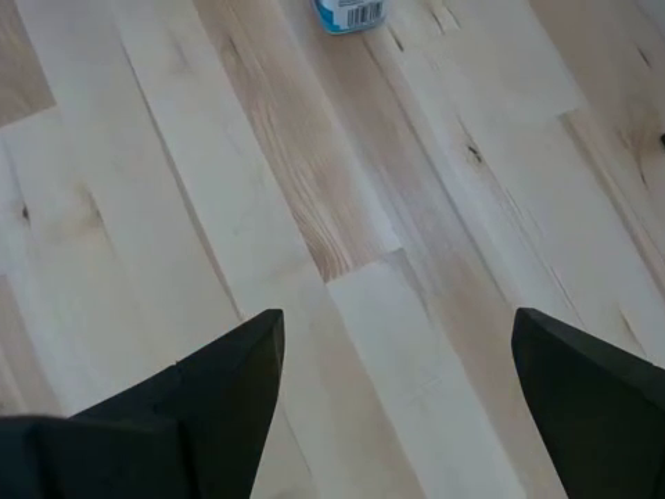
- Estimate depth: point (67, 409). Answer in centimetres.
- Looks like 21.9 cm.
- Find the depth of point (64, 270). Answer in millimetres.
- 231 mm.
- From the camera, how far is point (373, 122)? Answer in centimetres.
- 24.3 cm or so.
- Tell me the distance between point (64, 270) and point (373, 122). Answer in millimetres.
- 174 mm
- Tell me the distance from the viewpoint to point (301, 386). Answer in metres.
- Maybe 0.219 m.
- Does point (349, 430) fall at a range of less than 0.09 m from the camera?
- No.
